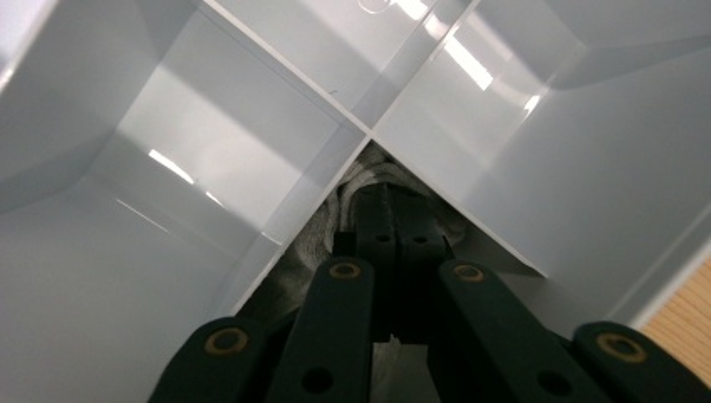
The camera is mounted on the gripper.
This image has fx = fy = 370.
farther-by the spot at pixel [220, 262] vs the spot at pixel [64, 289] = 4.7 cm.
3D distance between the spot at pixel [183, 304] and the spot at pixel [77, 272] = 3.1 cm.
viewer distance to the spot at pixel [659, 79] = 10.7 cm.
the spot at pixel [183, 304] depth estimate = 11.7 cm.
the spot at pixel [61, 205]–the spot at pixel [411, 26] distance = 13.0 cm.
